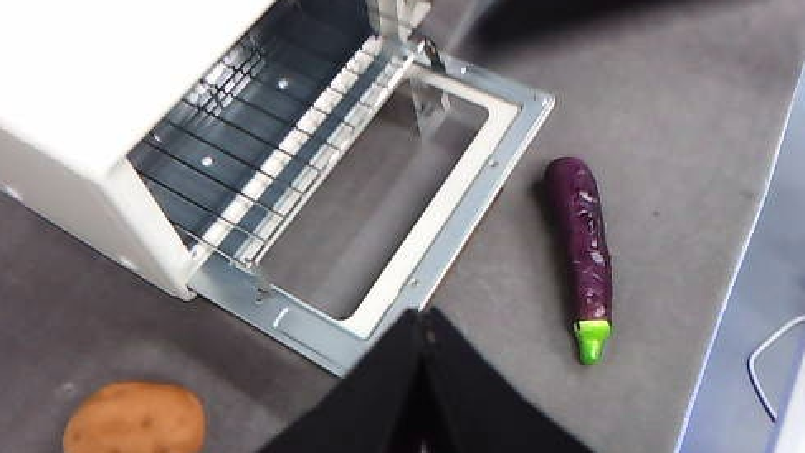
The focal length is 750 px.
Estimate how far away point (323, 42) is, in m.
0.708
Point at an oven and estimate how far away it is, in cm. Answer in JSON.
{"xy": [161, 33], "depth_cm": 46.8}
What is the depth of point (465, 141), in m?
0.670
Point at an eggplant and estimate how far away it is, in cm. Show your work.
Location: (582, 253)
Endpoints: (564, 158), (601, 360)
Apparent span = √((601 − 564)² + (360 − 158)²) = 205 px
Physical span ≈ 16.3 cm
Depth = focal length × physical span / apparent span = 750 × 16.3 / 205 = 59.6 cm
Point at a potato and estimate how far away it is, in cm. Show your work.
Location: (136, 430)
Endpoints: (65, 429), (205, 429)
Apparent span = 205 − 65 = 140 px
Physical span ≈ 9.1 cm
Depth = focal length × physical span / apparent span = 750 × 9.1 / 140 = 48.8 cm
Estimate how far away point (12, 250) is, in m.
0.632
